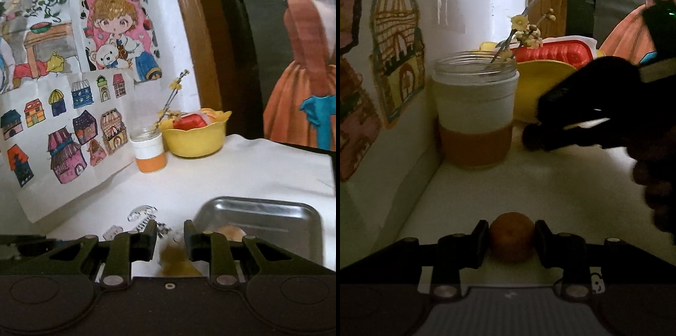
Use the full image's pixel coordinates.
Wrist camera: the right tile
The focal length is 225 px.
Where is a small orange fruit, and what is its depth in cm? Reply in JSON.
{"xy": [512, 240], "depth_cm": 13.3}
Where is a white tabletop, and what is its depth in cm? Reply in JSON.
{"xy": [570, 192], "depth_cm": 20.6}
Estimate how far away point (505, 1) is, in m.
0.34
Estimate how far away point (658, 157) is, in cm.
12.1
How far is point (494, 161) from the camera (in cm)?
22.9
